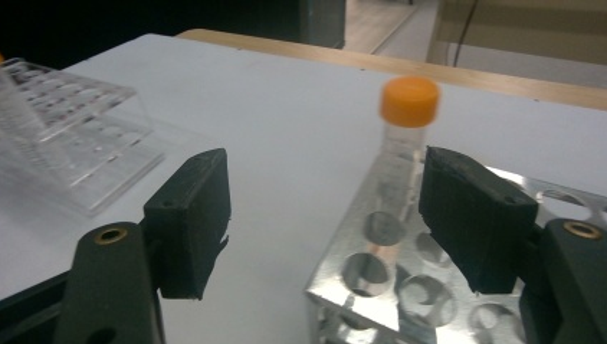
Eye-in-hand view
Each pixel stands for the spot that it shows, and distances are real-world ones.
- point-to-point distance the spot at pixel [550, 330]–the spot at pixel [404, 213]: 0.078 m.
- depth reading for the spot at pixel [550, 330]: 0.061 m.
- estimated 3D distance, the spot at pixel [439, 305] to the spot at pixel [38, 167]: 0.308 m.
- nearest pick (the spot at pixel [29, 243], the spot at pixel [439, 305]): The spot at pixel [439, 305].
